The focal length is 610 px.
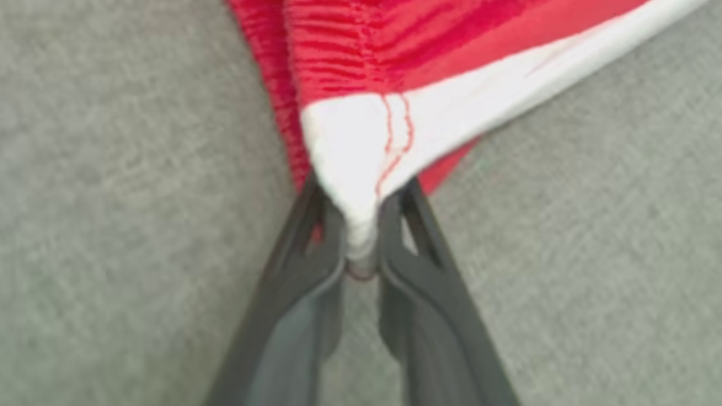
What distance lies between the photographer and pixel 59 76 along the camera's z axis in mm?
93

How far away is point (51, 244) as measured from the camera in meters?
0.087

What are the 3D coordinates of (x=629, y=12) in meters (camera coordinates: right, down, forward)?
(0.077, -0.055, 0.168)

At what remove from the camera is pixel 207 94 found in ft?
0.331

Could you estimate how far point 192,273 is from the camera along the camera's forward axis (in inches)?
3.65

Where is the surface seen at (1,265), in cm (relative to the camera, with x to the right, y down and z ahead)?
(-5.1, 0.9, 8.4)

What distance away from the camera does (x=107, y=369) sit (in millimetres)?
84

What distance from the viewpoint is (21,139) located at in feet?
0.293

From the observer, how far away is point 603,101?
0.157m

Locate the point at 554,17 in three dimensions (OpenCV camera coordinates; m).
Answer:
(0.051, -0.049, 0.153)

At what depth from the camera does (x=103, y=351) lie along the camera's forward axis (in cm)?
8.5

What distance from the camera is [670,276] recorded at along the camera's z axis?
137mm
